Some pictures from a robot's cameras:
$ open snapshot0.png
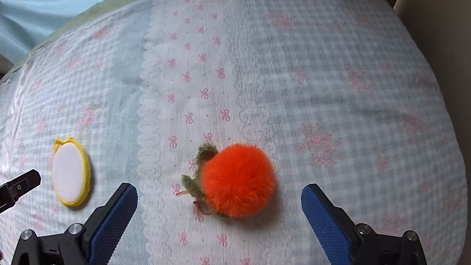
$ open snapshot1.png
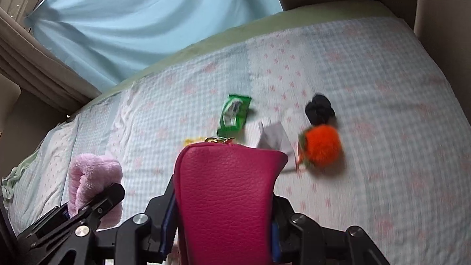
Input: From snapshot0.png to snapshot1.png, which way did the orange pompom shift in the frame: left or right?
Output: right
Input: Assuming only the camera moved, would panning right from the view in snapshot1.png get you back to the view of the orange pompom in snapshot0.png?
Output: yes
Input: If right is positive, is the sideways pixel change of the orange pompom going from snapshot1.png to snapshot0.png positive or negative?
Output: negative
